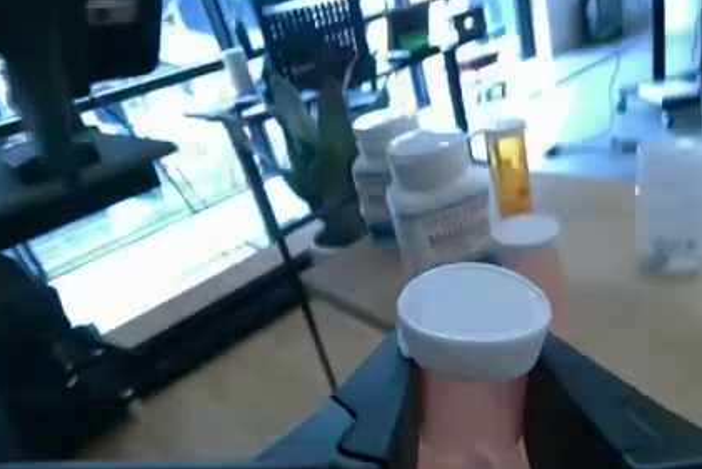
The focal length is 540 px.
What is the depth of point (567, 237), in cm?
32.8
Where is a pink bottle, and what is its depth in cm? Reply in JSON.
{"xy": [472, 307], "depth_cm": 9.3}
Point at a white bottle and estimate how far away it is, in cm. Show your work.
Position in the image: (439, 189)
Edges: (391, 208), (489, 188)
Size in pixels = sqrt((489 - 391)^2 + (208 - 188)^2) = 100 px
True size ≈ 5.0 cm
Distance = focal length * true size / size in pixels = 540 * 5.0 / 100 = 27.0 cm
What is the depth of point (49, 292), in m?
0.47
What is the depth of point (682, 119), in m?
3.18
